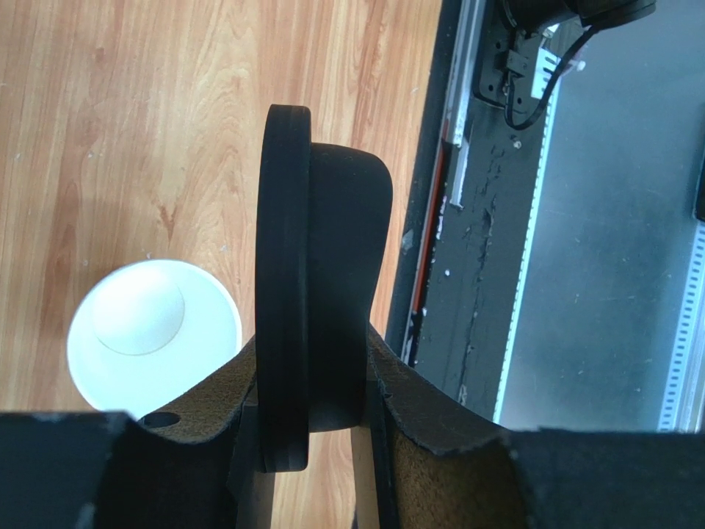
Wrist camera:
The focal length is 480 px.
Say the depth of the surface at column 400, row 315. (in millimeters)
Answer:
Roughly 448 mm.
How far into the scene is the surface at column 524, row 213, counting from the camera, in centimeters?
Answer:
50.7 cm.
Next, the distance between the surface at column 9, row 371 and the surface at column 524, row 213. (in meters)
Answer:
Around 0.468 m.
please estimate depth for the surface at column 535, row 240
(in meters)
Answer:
0.521 m, roughly.
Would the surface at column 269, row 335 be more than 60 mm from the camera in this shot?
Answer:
Yes.
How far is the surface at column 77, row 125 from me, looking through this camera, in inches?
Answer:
Depth: 11.4 in.
